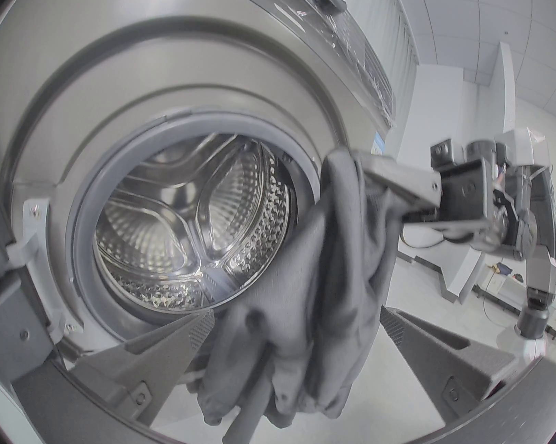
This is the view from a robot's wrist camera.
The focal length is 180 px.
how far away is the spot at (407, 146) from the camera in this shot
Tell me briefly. Close to 1.92 m.
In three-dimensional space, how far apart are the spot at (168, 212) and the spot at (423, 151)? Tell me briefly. ~2.74 m
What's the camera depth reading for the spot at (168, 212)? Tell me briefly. Approximately 0.39 m.
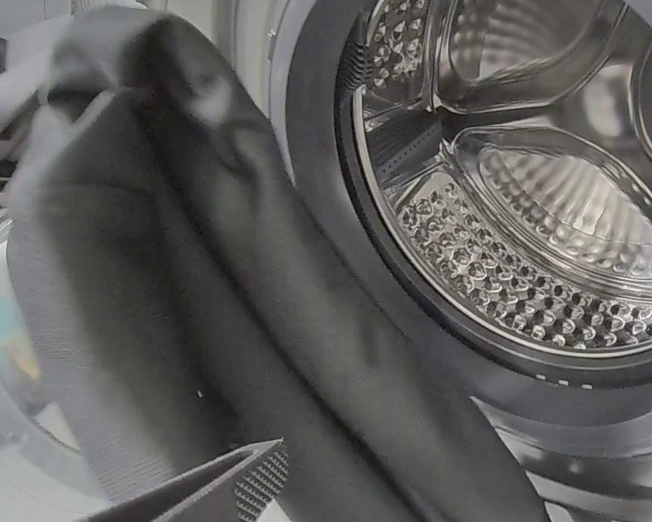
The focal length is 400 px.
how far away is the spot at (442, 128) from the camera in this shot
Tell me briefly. Close to 0.52 m.
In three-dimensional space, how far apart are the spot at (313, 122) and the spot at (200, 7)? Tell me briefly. ~0.14 m
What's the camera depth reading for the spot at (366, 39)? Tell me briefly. Approximately 0.26 m.
